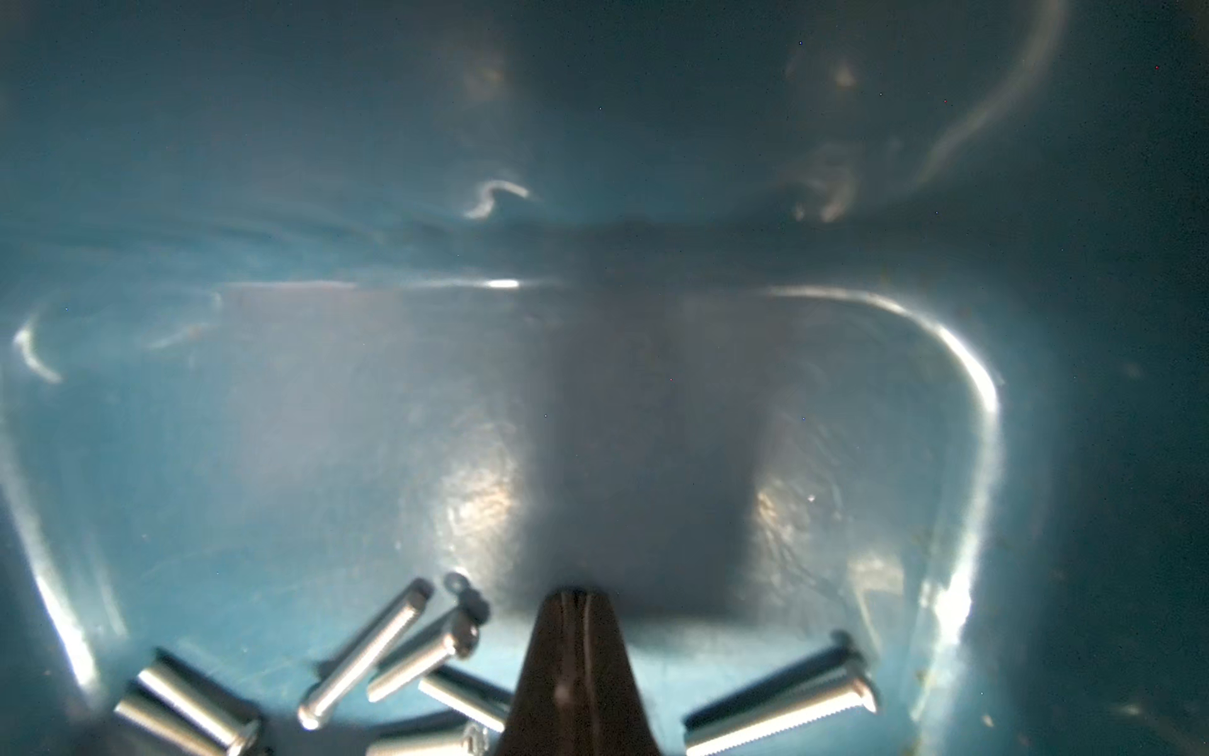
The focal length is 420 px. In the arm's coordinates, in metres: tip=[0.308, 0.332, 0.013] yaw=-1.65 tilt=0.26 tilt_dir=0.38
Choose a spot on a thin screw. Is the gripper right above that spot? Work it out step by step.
Thin screw: at (317, 707)
Going straight down, the gripper lands at: (588, 618)
Gap right in the picture ≈ -0.071 m
Gap up in the picture ≈ -0.033 m
Picture right, in the arm's axes = (cos(yaw), sin(yaw)) = (cos(-1.65), sin(-1.65)) = (-0.079, -0.997)
Picture up, in the arm's axes = (-sin(yaw), cos(yaw)) = (0.997, -0.079)
Move = gap right × picture right + gap up × picture up = -0.071 × (-0.079, -0.997) + (-0.033) × (0.997, -0.079) = (-0.027, 0.073) m
Goal = tip + move = (0.308, 0.332) + (-0.027, 0.073) = (0.281, 0.405) m
Distance to move = √((-0.027)² + 0.073²) = 0.078 m
Lined up (within 0.02 m)? 0.078 ≥ 0.02, so no
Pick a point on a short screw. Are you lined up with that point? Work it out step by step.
Short screw: at (136, 710)
Going straight down, the gripper lands at: (588, 618)
Gap right in the picture ≈ -0.126 m
Gap up in the picture ≈ -0.041 m
Picture right, in the arm's axes = (cos(yaw), sin(yaw)) = (cos(-1.65), sin(-1.65)) = (-0.079, -0.997)
Picture up, in the arm's axes = (-sin(yaw), cos(yaw)) = (0.997, -0.079)
Move = gap right × picture right + gap up × picture up = -0.126 × (-0.079, -0.997) + (-0.041) × (0.997, -0.079) = (-0.031, 0.129) m
Goal = tip + move = (0.308, 0.332) + (-0.031, 0.129) = (0.277, 0.461) m
Distance to move = √((-0.031)² + 0.129²) = 0.133 m
Lined up (within 0.02 m)? 0.133 ≥ 0.02, so no
